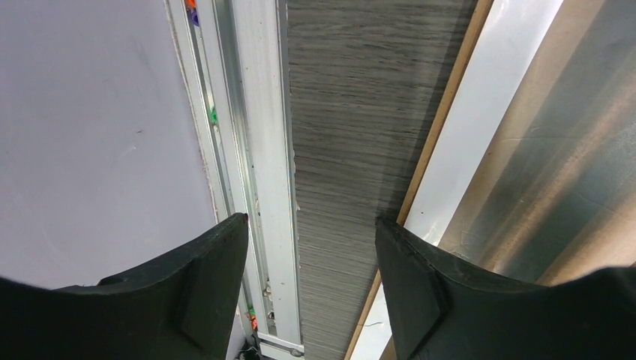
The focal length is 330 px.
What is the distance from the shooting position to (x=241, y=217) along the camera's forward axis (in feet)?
0.457

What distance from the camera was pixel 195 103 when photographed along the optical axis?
0.206 meters

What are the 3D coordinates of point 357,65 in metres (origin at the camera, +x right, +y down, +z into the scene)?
(0.014, -0.042, 0.115)

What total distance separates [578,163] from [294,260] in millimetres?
156

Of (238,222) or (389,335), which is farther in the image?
(389,335)

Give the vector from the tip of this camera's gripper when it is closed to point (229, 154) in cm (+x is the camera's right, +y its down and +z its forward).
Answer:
(-4.7, -3.4, 3.3)

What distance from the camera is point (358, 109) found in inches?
4.89

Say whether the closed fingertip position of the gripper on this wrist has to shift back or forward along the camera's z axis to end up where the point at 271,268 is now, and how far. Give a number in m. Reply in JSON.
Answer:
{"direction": "forward", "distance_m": 0.079}

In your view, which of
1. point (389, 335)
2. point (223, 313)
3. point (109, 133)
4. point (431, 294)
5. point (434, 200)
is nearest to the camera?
point (431, 294)

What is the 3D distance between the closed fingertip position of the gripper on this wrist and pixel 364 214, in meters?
0.024

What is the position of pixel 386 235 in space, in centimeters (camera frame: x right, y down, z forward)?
(2.7, 2.1, 12.9)

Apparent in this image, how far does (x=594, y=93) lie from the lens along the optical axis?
0.096 m

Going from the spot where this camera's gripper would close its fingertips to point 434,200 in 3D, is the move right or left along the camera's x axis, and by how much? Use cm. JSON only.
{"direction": "right", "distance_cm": 5.0}

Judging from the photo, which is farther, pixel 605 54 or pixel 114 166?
pixel 114 166

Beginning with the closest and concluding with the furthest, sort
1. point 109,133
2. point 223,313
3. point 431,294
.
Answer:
point 431,294 → point 223,313 → point 109,133

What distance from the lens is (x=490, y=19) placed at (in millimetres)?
93

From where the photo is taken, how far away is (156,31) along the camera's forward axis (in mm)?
173

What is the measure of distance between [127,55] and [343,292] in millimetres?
171

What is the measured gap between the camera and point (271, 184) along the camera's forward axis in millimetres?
182

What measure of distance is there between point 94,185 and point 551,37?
0.194 meters

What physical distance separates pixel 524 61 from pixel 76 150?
181 mm

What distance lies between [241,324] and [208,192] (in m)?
0.162

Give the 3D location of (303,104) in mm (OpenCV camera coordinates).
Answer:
(-6, -31, 131)

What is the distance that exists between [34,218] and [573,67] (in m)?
0.205

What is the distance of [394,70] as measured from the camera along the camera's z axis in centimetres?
11.2

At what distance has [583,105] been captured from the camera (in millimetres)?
98
